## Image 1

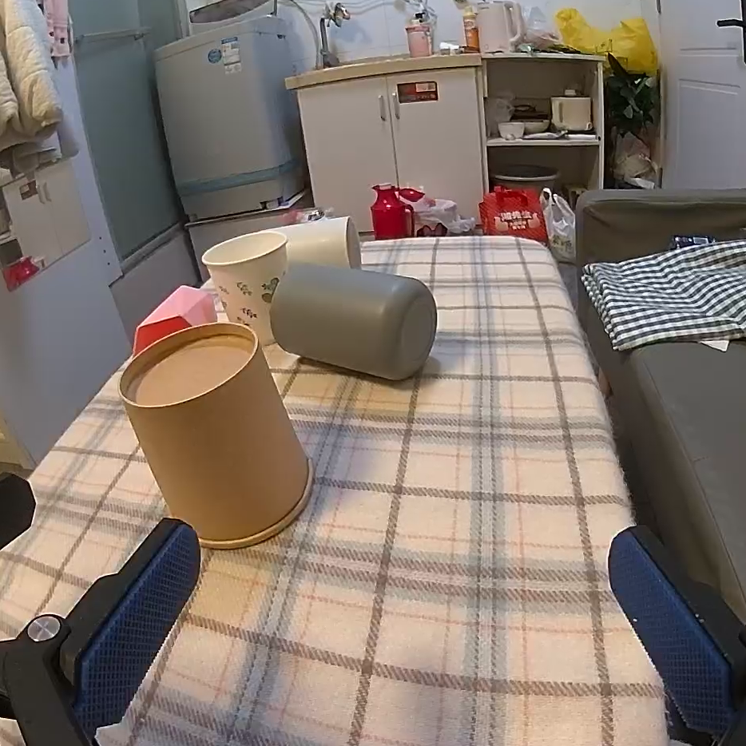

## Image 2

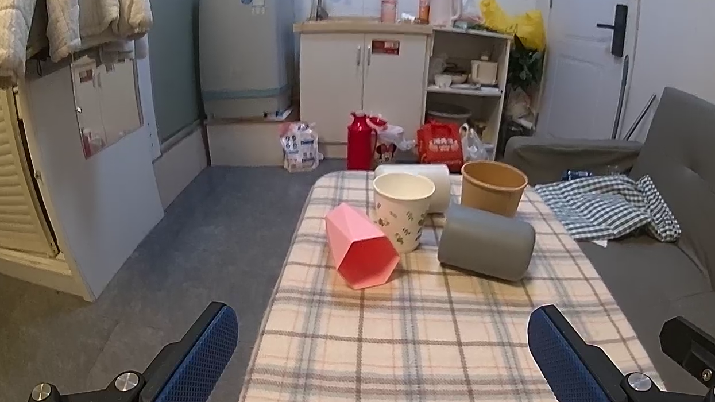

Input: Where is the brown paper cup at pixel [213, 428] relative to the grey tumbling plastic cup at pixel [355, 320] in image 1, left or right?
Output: Left
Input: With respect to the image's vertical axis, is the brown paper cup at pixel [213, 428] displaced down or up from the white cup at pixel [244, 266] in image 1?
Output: Down
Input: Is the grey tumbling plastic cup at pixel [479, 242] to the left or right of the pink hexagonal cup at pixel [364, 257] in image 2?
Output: Right
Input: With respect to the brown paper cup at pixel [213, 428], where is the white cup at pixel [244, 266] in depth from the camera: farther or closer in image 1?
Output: Farther
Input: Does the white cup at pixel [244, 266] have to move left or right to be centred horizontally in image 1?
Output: Right
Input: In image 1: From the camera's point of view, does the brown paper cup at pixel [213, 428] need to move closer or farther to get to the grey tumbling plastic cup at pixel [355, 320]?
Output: Farther
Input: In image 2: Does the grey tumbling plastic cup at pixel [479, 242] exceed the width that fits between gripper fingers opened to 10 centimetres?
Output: No
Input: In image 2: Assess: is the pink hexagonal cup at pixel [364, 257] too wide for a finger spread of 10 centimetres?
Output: No
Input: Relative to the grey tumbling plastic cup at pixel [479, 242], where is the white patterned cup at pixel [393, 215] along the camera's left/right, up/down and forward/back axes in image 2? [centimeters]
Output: Left by 9.3 centimetres, up by 2.8 centimetres, forward by 3.6 centimetres
